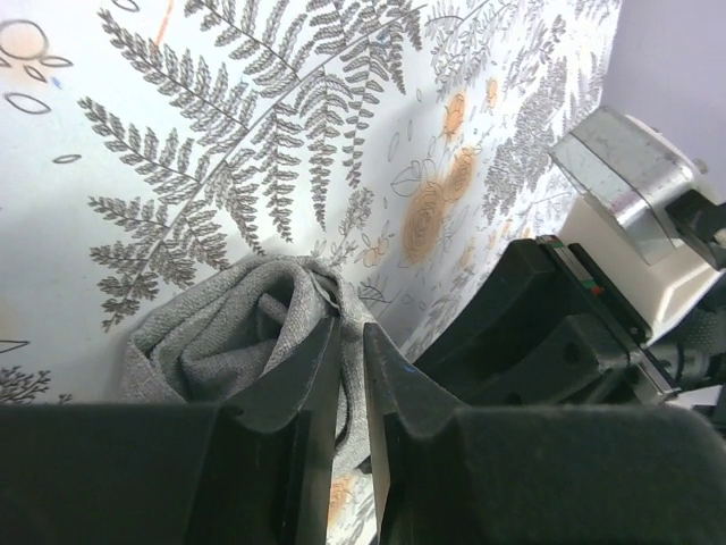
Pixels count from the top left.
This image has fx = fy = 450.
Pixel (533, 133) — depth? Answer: Pixel (533, 133) appears at a camera distance of 13.1 in.
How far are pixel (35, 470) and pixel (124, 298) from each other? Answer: As the crow flies, pixel (35, 470) to pixel (124, 298) is 3.6 in.
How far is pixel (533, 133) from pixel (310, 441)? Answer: The distance separating pixel (533, 133) and pixel (310, 441) is roughly 12.8 in.
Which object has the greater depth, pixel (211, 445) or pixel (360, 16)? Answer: From the camera's viewpoint, the farther of pixel (211, 445) and pixel (360, 16) is pixel (360, 16).
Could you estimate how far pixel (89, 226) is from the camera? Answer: Seen from the camera, pixel (89, 226) lies at a depth of 4.0 in.
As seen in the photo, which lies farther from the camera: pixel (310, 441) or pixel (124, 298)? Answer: Checking pixel (310, 441) against pixel (124, 298), the farther from the camera turns out to be pixel (124, 298).
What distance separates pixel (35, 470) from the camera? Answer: The distance between the lens and pixel (35, 470) is 1.2 in.
